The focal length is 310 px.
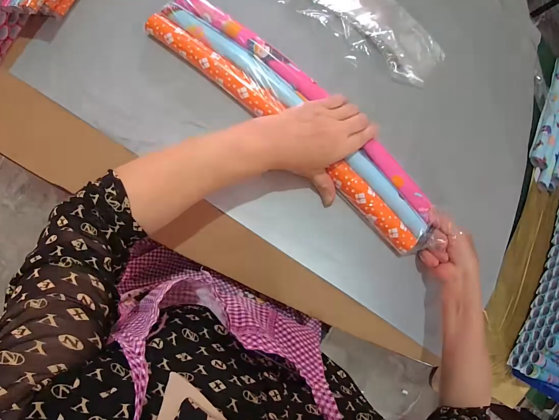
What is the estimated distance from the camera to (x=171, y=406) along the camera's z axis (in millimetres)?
148

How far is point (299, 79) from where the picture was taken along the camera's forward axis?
0.375 metres

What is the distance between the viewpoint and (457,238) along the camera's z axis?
0.367 meters

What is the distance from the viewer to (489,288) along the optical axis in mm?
455

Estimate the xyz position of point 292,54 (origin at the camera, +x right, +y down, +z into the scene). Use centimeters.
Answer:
(2.6, -22.3, 41.2)

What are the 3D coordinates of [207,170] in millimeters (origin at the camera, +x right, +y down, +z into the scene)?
(-67, -38, 290)

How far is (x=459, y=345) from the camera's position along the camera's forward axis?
0.341 metres

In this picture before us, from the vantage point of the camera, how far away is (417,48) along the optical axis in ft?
1.352

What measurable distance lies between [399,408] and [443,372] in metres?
0.991

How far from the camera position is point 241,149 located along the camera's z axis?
303 millimetres

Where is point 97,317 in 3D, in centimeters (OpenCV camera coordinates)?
(-12.6, 7.5, 18.5)

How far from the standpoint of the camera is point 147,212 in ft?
0.907

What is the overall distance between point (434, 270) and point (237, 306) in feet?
0.911

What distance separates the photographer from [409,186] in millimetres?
400
